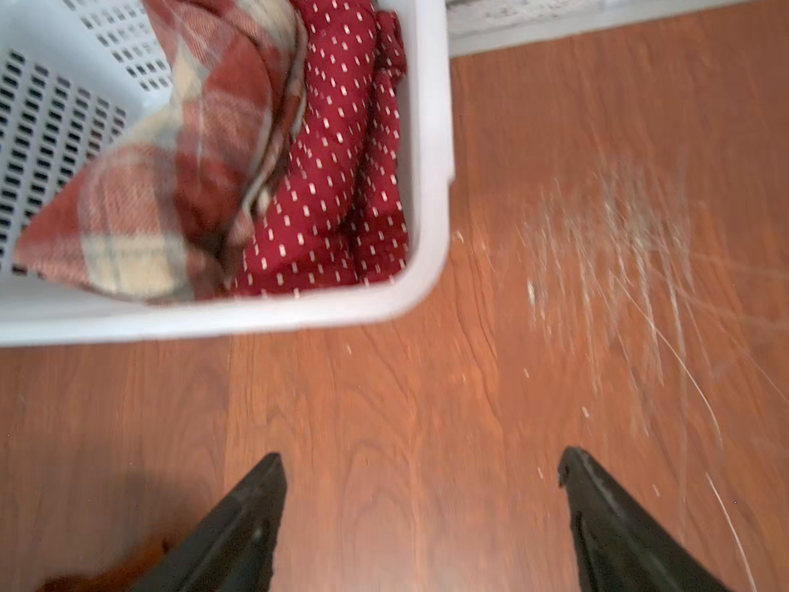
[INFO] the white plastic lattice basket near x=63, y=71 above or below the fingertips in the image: above
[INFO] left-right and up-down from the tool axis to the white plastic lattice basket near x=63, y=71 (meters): 0.314 left; 0.100 up
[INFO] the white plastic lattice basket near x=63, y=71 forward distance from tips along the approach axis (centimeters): 27.0
